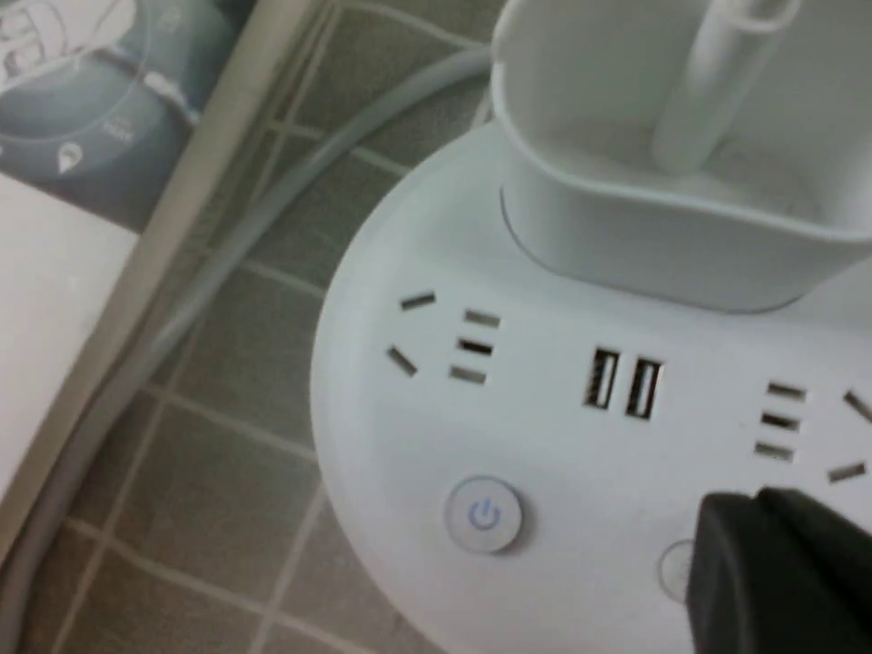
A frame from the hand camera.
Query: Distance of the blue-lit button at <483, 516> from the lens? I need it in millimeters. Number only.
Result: 169
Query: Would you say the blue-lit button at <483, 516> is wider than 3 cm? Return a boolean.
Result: False
